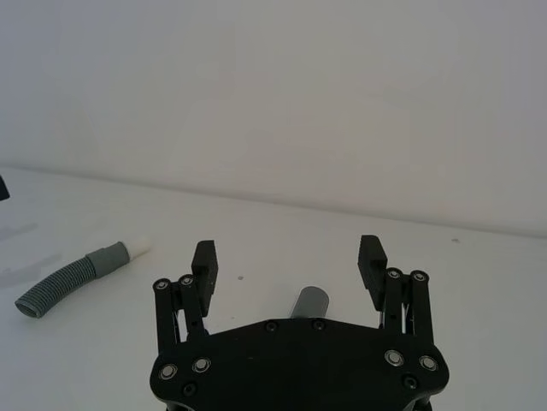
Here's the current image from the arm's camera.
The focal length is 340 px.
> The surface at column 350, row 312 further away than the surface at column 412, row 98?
no
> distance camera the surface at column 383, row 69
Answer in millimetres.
358 millimeters
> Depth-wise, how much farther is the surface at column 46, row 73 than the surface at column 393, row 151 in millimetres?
68 millimeters
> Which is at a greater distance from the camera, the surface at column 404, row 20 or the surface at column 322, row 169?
the surface at column 322, row 169
